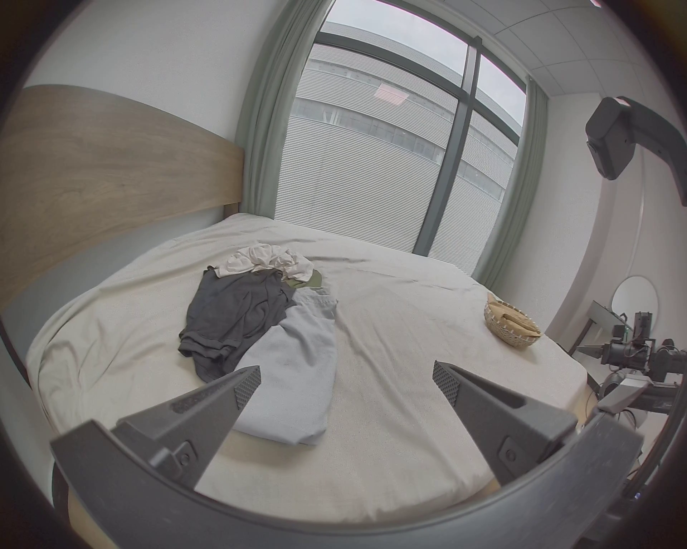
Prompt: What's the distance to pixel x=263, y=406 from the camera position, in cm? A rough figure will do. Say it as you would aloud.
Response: Nineteen centimetres

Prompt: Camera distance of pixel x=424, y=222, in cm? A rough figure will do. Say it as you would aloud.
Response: One hundred sixty-one centimetres

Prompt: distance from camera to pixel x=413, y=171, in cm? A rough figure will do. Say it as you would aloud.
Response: One hundred forty centimetres

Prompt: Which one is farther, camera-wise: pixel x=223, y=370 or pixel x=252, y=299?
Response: Pixel x=252, y=299

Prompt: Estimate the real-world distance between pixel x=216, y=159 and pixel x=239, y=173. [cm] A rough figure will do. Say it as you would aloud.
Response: Thirty-two centimetres

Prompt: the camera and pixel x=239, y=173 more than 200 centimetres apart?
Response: No

